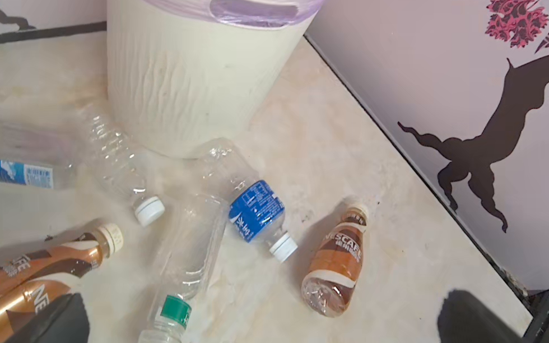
Please determine whether the blue-labelled bottle at (255, 211) is closer to the camera than the bin at (182, 84).
no

Answer this for the image: the brown coffee bottle at (334, 260) closer to the camera than the spot at pixel (519, 208)?
yes

Distance of the spot at pixel (125, 103) from the lens?
18.5 inches

From the camera, how far is the spot at pixel (243, 307)?
18.6 inches

Is the spot at pixel (215, 334) nearer to the point the photo was taken from than the spot at pixel (472, 211)?
yes

The bin at (182, 84) is how far from the spot at pixel (215, 334)?
10.3 inches

